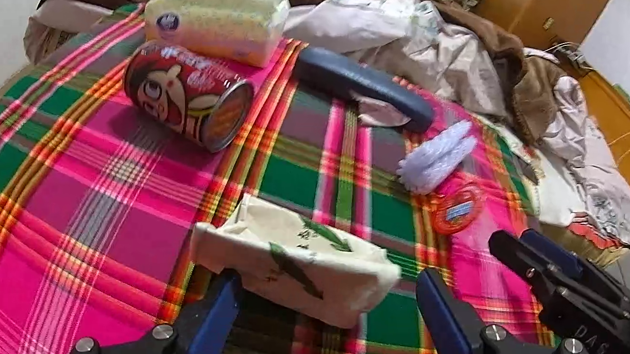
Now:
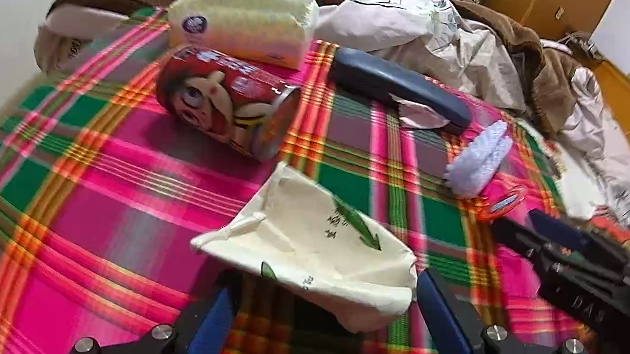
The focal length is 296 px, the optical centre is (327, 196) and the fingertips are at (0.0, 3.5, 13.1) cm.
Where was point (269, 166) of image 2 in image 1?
[221, 157]
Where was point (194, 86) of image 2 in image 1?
[155, 79]
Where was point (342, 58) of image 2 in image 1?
[307, 57]
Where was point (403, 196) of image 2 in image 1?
[352, 190]
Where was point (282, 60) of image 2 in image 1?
[247, 58]
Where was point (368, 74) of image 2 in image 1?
[331, 73]
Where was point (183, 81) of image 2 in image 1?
[147, 75]
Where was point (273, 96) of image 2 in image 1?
[222, 89]
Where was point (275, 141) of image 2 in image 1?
[228, 133]
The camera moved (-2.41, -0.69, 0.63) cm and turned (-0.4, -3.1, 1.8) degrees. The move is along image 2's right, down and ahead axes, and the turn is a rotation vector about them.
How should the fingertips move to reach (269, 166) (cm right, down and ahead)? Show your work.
Same point in image 1: (221, 157)
Lens distortion: too large to triangulate
Estimated depth ≈ 18.2 cm
Right of the camera = (x - centre x) × depth / focal length = (269 - 327) × 18.2 / 296 = -3.6 cm
Down from the camera = (y - centre y) × depth / focal length = (166 - 196) × 18.2 / 296 = -1.8 cm
From the fingertips = (right, down, depth) - fingertips = (-3.6, -1.8, 18.2) - (0.0, 3.5, 13.1) = (-3.6, -5.3, 5.1) cm
Between the fingers? no
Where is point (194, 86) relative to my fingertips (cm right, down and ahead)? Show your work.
Same point in image 1: (155, 79)
Lens distortion: too large to triangulate
Estimated depth ≈ 14.7 cm
Right of the camera ≈ -7.5 cm
Down from the camera ≈ -6.3 cm
From the fingertips = (right, down, depth) - fingertips = (-7.5, -6.3, 14.7) - (0.0, 3.5, 13.1) = (-7.5, -9.8, 1.6) cm
Between the fingers? no
